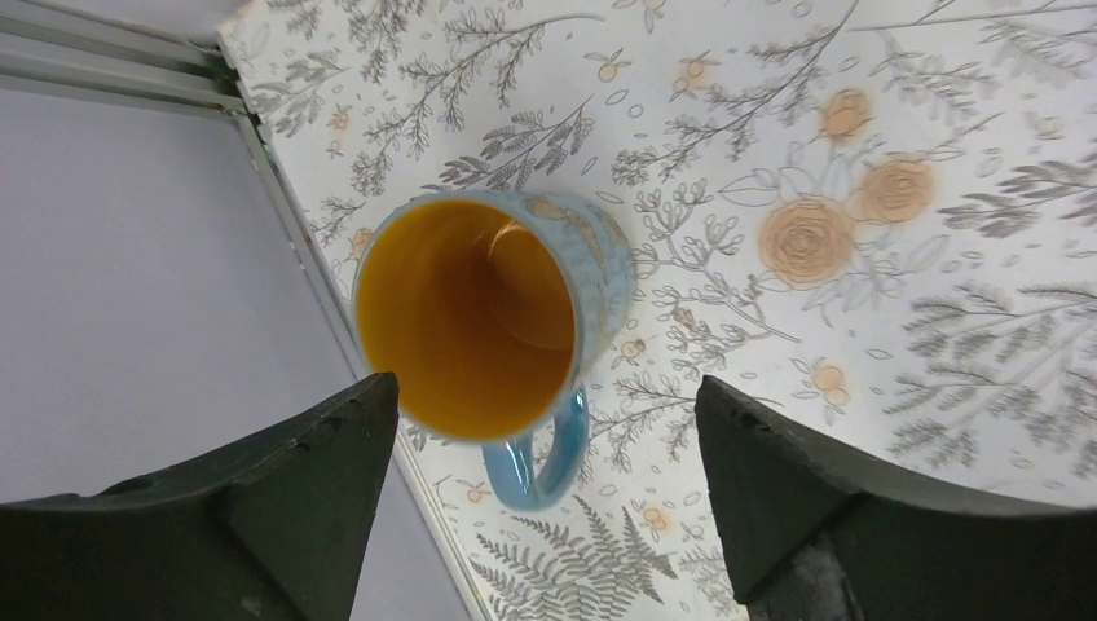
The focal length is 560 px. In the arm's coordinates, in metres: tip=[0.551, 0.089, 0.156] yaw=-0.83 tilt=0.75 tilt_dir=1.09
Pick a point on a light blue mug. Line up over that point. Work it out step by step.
Light blue mug: at (589, 264)
Going straight down, the gripper lands at: (569, 362)
Offset right in the picture ≈ 0.000 m
Offset up in the picture ≈ 0.028 m
Picture right, in the arm's axes = (cos(yaw), sin(yaw)) = (cos(-0.83), sin(-0.83)) = (0.675, -0.738)
Picture up, in the arm's axes = (-sin(yaw), cos(yaw)) = (0.738, 0.675)
Move = offset right · picture right + offset up · picture up = 0.000 · (0.675, -0.738) + 0.028 · (0.738, 0.675) = (0.021, 0.019) m
Goal = tip + move = (0.551, 0.089) + (0.021, 0.019) = (0.572, 0.108) m
Distance to move = √(0.021² + 0.019²) = 0.028 m
Already lined up (within 0.02 m)? 0.028 ≥ 0.02, so no
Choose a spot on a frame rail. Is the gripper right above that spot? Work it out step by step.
Frame rail: at (299, 246)
Going straight down, the gripper lands at: (569, 362)
Offset right in the picture ≈ -0.211 m
Offset up in the picture ≈ 0.025 m
Picture right, in the arm's axes = (cos(yaw), sin(yaw)) = (cos(-0.83), sin(-0.83)) = (0.675, -0.738)
Picture up, in the arm's axes = (-sin(yaw), cos(yaw)) = (0.738, 0.675)
Move = offset right · picture right + offset up · picture up = -0.211 · (0.675, -0.738) + 0.025 · (0.738, 0.675) = (-0.124, 0.173) m
Goal = tip + move = (0.551, 0.089) + (-0.124, 0.173) = (0.427, 0.262) m
Distance to move = √((-0.124)² + 0.173²) = 0.213 m
Lined up (within 0.02 m)? 0.213 ≥ 0.02, so no
